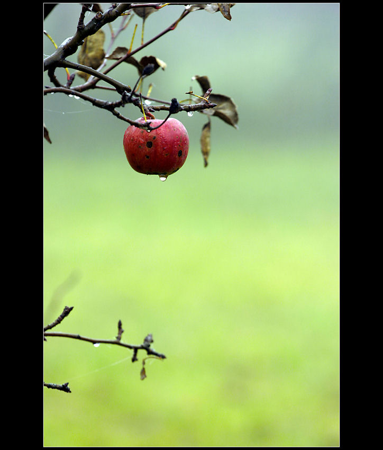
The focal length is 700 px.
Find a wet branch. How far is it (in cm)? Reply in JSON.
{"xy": [98, 341], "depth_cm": 76.9}
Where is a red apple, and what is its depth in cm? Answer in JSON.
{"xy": [156, 147], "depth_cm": 73.2}
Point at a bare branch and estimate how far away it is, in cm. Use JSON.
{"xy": [107, 341], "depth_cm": 79.4}
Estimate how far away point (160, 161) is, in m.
0.736
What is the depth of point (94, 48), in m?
0.862
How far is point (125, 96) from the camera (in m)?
0.629
